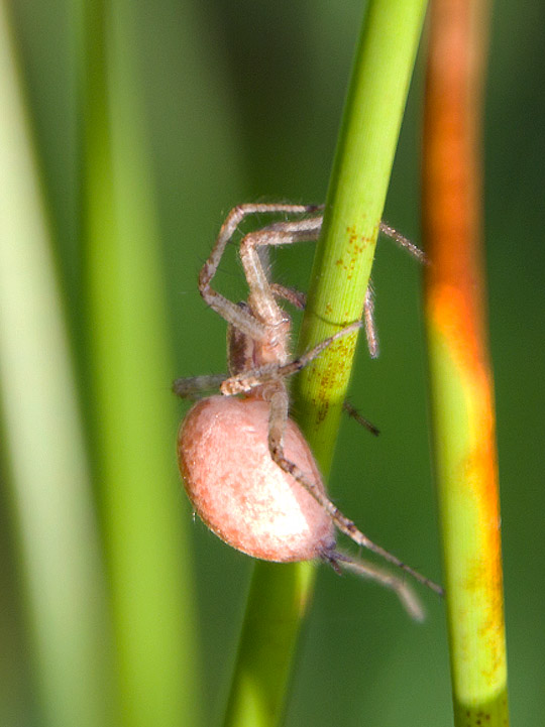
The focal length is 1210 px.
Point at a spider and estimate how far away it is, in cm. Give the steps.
Pixel: (257, 421)
Opposite edges: (239, 207), (288, 561)
Apparent size = √((288 - 239)² + (561 - 207)²) = 357 px
Physical size ≈ 1.3 cm
Distance = focal length · physical size / apparent size = 1210 · 1.3 / 357 = 4.4 cm
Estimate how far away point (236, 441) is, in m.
0.045
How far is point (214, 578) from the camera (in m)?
0.061
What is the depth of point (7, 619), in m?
0.063
